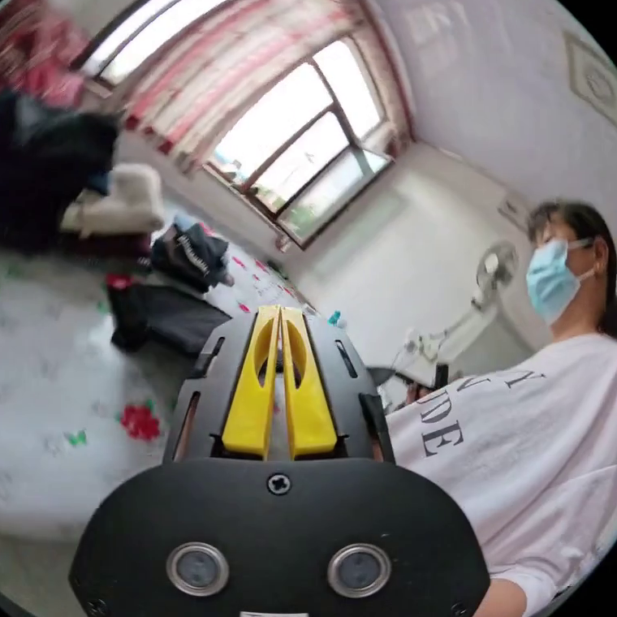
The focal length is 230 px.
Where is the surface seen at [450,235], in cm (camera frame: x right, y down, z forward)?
(141.2, -70.8, 194.8)

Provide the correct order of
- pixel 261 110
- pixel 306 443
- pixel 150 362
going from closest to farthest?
pixel 306 443 → pixel 150 362 → pixel 261 110

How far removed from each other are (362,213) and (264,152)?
4.007 feet

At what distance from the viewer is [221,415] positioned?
0.214ft

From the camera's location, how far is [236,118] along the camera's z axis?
1.27 meters

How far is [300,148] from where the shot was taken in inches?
79.34

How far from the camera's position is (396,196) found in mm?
2254

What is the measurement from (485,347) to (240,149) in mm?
2791

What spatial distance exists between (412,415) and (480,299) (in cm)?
203.0

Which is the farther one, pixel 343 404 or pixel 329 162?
pixel 329 162

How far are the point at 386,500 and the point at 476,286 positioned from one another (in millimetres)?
2319

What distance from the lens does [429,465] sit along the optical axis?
19.4 cm

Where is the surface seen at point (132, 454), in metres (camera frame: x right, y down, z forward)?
(-0.289, 0.249, 0.262)

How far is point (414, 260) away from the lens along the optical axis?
2077mm

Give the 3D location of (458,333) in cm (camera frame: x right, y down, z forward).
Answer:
(133.2, 21.6, 178.7)

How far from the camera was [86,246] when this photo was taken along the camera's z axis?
1.204ft

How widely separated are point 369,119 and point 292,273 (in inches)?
81.09

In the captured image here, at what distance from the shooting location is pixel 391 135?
217.3cm

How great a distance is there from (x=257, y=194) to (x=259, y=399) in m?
2.47

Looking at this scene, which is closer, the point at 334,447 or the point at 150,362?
the point at 334,447

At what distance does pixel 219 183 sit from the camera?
1.61 metres

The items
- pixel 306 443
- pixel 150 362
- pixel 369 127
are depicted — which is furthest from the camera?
pixel 369 127

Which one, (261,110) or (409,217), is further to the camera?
(409,217)
